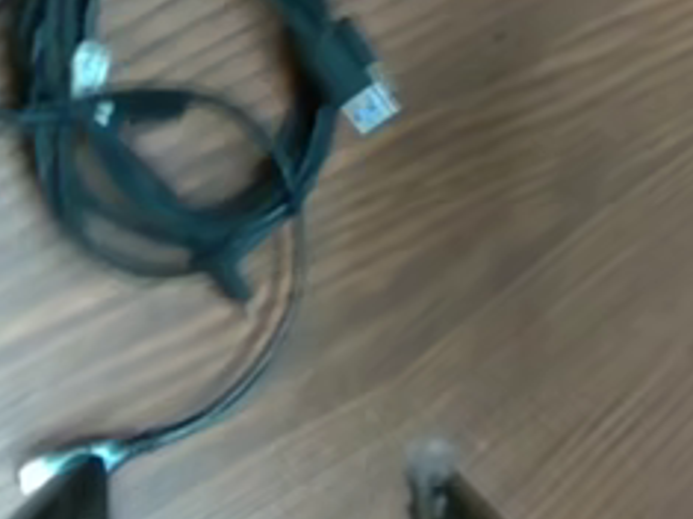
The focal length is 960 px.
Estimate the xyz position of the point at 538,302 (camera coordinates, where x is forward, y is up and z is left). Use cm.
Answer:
(42.4, -1.8, -8.1)

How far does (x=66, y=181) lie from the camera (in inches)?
11.61

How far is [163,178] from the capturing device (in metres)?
0.316

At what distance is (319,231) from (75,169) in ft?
0.318

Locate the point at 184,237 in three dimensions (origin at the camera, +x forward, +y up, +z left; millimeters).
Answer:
(322, 8, 55)

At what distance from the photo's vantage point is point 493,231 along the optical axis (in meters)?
0.405

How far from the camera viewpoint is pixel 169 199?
317 millimetres

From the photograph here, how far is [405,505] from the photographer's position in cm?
39.2

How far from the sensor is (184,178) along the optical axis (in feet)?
1.051

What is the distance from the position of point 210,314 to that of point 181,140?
0.200 ft

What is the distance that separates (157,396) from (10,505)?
0.057 meters

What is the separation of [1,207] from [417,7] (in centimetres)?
17.7

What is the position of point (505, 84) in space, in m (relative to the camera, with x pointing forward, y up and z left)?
(0.400, 0.073, -0.066)

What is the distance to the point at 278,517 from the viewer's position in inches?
14.08

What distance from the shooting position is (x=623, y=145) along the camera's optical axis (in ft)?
1.464

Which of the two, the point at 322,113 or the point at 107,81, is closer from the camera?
the point at 107,81

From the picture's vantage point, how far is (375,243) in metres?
0.370

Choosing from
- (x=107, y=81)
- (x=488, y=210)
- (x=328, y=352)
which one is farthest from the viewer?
(x=488, y=210)

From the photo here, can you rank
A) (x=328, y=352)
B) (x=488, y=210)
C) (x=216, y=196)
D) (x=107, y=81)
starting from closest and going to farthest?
(x=107, y=81) → (x=216, y=196) → (x=328, y=352) → (x=488, y=210)

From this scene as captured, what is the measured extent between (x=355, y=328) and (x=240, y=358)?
50mm

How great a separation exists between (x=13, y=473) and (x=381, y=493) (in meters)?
0.147

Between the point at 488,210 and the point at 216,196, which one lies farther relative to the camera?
the point at 488,210

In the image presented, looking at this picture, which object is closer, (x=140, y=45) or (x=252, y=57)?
(x=140, y=45)
